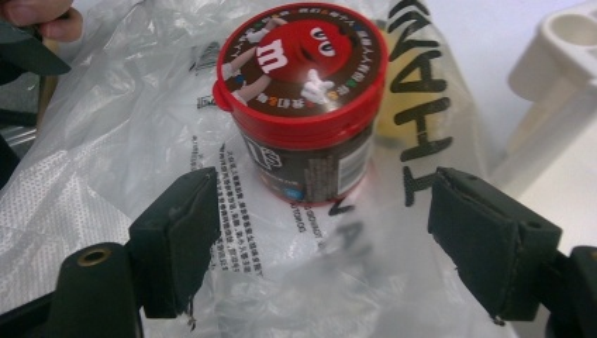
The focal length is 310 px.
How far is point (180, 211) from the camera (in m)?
0.070
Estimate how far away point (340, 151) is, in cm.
11.7
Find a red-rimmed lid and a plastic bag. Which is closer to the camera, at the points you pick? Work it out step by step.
Red-rimmed lid: pixel (303, 59), depth ≈ 10.8 cm
Plastic bag: pixel (334, 271), depth ≈ 13.4 cm
Compare the depths: 10.8 < 13.4
Answer: red-rimmed lid
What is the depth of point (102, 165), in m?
0.136
